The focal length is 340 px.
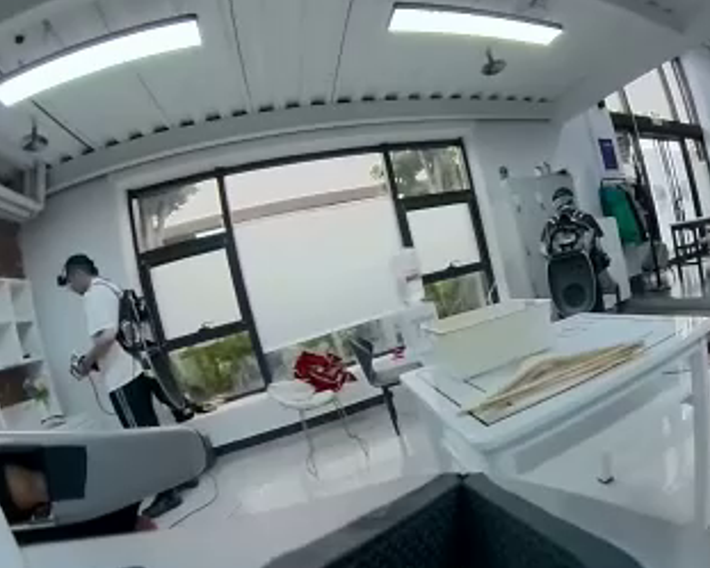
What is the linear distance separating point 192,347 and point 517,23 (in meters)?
3.798

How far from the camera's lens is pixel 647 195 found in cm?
322.5

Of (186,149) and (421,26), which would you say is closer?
(421,26)

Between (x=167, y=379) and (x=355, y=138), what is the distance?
2988 millimetres

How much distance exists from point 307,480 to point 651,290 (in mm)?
4214

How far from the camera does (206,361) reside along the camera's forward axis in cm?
344.5

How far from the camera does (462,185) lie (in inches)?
150.83

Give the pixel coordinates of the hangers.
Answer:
[551, 377]

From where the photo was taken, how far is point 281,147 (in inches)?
134.55

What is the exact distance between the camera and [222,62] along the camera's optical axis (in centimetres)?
242.0

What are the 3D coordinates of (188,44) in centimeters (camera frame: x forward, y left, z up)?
(169.8, 96.6, 126.1)

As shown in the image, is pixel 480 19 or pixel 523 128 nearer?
pixel 480 19

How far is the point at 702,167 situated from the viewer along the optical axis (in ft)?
12.158

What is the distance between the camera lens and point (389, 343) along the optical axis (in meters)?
3.657

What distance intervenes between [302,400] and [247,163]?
8.094ft

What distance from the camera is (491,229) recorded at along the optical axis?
3.639 m

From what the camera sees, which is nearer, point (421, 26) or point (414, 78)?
point (421, 26)

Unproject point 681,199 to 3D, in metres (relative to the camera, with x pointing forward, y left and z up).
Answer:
(3.773, -4.960, 1.476)
